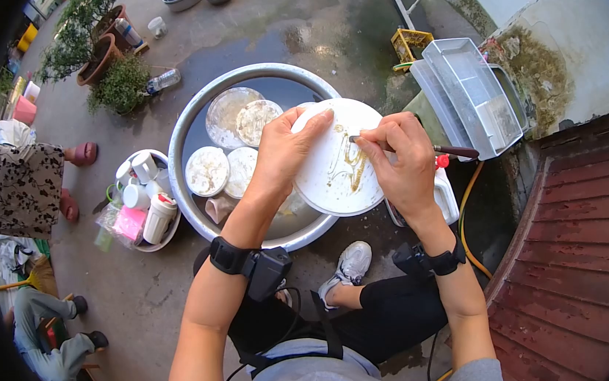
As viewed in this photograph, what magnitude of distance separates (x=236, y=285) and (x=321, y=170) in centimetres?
17.4

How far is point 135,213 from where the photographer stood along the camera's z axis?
1.939 feet

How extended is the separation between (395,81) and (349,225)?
1.954ft

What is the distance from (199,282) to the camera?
237mm

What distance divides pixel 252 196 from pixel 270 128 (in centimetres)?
8.2

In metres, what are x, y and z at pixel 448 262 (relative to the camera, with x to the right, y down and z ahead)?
(0.182, 0.094, 0.235)

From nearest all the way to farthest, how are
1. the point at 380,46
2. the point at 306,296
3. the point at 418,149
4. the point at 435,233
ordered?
1. the point at 418,149
2. the point at 435,233
3. the point at 306,296
4. the point at 380,46

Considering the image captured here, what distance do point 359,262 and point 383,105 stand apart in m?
0.562

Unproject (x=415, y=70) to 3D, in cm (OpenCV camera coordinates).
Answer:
(27.0, -29.9, 45.3)

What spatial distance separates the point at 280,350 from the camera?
1.235ft

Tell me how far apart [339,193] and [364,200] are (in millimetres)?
34

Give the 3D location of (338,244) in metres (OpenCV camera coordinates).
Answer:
(0.110, 0.176, 0.720)

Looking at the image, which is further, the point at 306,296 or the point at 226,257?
the point at 306,296

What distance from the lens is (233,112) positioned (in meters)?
0.633

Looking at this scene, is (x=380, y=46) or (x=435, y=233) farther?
(x=380, y=46)

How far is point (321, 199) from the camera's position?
0.271 meters

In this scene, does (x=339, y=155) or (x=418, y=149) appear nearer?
(x=418, y=149)

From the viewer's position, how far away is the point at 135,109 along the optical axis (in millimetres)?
744

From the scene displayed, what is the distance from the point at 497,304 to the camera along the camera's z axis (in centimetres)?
44.8

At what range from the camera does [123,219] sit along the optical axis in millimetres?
552

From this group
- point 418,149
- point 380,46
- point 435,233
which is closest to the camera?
point 418,149

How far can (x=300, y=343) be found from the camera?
1.269ft

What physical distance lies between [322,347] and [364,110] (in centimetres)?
43.8
